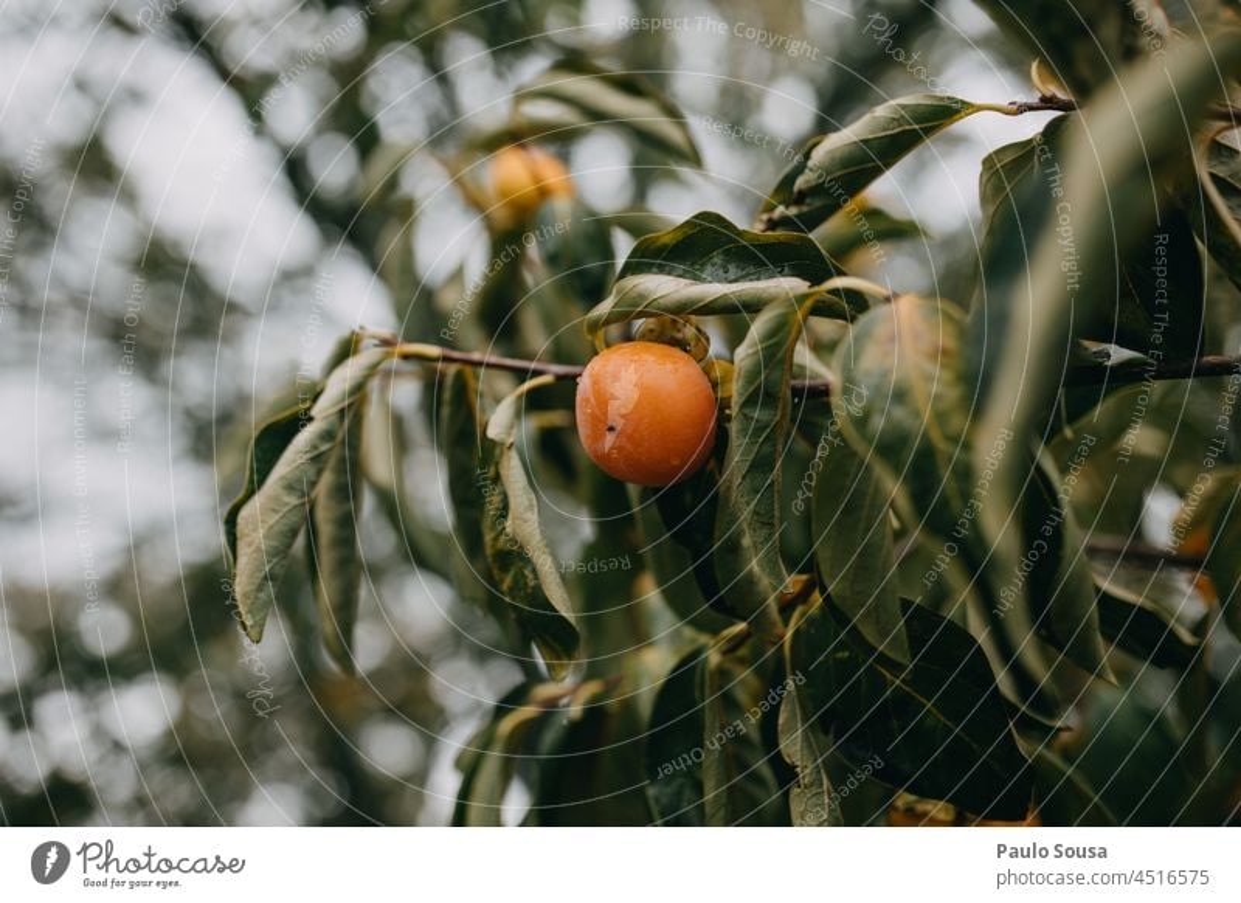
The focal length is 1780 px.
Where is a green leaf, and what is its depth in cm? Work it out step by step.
Location: (760, 442)
Edge pixels: (751, 607), (773, 303)
Size in pixels = √((773 − 751)² + (607 − 303)²) = 305 px
Real size ≈ 13.6 cm
Depth = focal length × real size ÷ size in pixels = 1780 × 13.6 ÷ 305 = 79.4 cm
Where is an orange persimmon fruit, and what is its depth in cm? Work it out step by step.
Location: (646, 413)
Edge pixels: (602, 352), (689, 475)
Size in pixels = √((689 − 602)² + (475 − 352)²) = 151 px
Real size ≈ 7.1 cm
Depth = focal length × real size ÷ size in pixels = 1780 × 7.1 ÷ 151 = 83.7 cm
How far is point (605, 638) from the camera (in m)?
1.190
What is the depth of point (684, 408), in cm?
83.8
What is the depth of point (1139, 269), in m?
0.860
